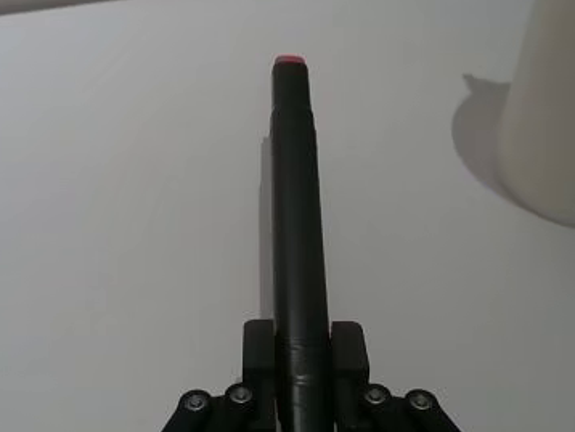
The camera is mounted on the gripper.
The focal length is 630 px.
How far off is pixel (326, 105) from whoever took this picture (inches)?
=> Depth: 11.6 inches.
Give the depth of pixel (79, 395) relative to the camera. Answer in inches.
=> I'd estimate 7.6 inches.
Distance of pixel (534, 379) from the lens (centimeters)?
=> Maybe 20.6 centimeters.
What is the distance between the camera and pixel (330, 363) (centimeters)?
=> Approximately 16.5 centimeters.
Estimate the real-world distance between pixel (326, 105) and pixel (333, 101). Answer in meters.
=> I'd say 0.004 meters.
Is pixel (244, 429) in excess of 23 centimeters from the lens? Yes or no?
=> No
